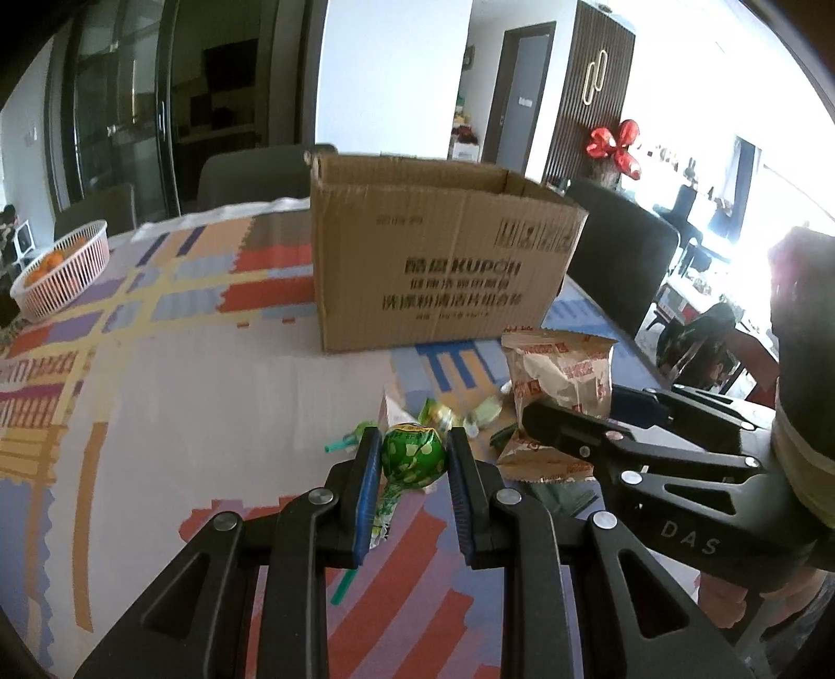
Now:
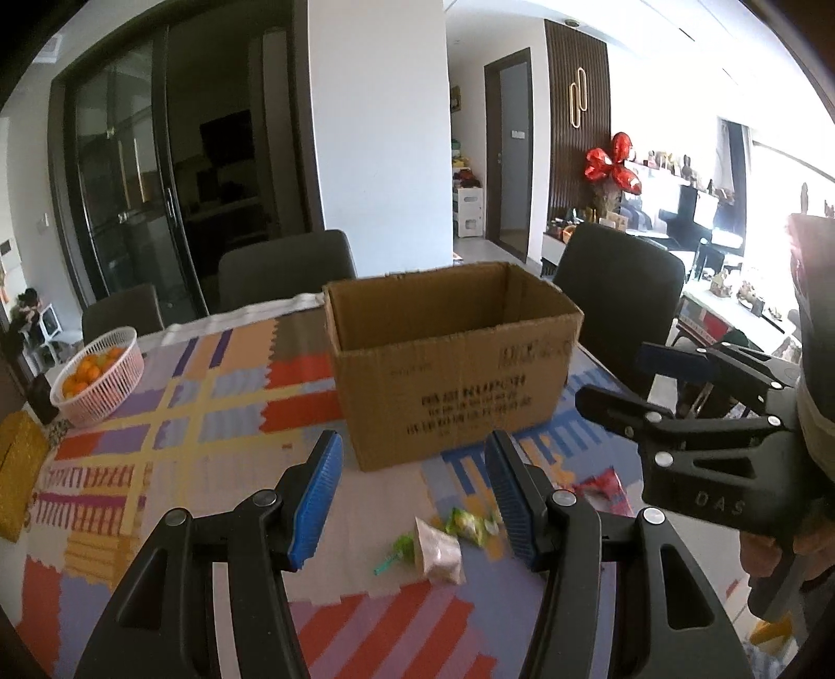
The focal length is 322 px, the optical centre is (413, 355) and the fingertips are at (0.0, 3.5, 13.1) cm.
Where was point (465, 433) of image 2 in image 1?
[446, 322]
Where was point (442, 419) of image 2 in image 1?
[424, 295]
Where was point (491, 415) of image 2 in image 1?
[477, 305]
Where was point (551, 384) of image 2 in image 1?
[544, 286]
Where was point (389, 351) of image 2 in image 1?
[380, 191]
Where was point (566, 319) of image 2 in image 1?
[571, 211]
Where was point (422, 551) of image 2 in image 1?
[389, 429]
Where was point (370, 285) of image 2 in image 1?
[362, 162]
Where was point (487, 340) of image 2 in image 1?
[488, 205]
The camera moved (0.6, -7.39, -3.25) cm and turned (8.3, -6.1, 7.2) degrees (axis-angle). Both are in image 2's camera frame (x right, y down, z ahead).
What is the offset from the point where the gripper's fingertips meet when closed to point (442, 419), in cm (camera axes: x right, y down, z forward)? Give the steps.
Match in image 1: (424, 295)
Lens distortion: small
With the camera's turn undone = (424, 295) rotated by (-8.3, 6.1, -7.2) degrees = (453, 339)
Disparity in y = 339 - 419 = -80 px
Pixels from centre = 339 - 355 = -16 px
Depth = (focal length * move down - pixels from centre * move ahead) / disparity = (322 * (-7.39) - (-16) * (-3.25)) / (-80) = (-2379.58 - 52) / (-80) = -2431.58 / (-80) = 30.4 cm
Right of the camera = (x - centre x) * depth / focal length = (442 - 413) * 30.4 / 322 = 2.7 cm
Down from the camera = (y - centre y) * depth / focal length = (419 - 355) * 30.4 / 322 = 6.0 cm
From the fingertips = (right, down, depth) - fingertips = (2.7, 6.0, 30.4) - (0.0, 3.5, 13.1) = (2.7, 2.5, 17.3) cm
Is that point where the fingertips would close? no
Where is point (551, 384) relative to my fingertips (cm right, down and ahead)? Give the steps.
Match in image 1: (544, 286)
Lens distortion: too large to triangulate
Depth by eye ≈ 31.0 cm
Right of the camera ≈ 14.2 cm
Down from the camera ≈ 3.0 cm
From the fingertips = (right, down, depth) - fingertips = (14.2, 3.0, 31.0) - (0.0, 3.5, 13.1) = (14.2, -0.5, 17.9) cm
Is that point where the fingertips would close? no
